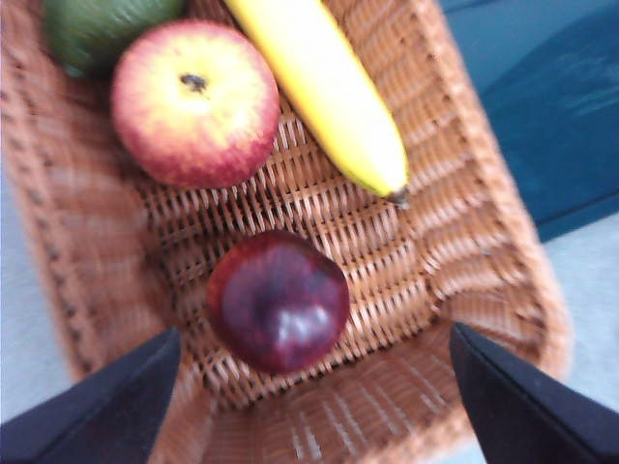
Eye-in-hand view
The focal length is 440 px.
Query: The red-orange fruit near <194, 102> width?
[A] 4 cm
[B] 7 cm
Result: B
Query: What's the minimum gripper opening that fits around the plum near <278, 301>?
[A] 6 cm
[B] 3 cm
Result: A
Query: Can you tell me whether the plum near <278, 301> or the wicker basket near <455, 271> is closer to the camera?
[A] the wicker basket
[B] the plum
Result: B
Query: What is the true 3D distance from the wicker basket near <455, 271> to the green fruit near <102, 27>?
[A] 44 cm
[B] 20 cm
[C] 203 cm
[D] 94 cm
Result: B
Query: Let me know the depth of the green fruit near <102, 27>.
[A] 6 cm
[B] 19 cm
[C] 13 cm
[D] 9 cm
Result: B
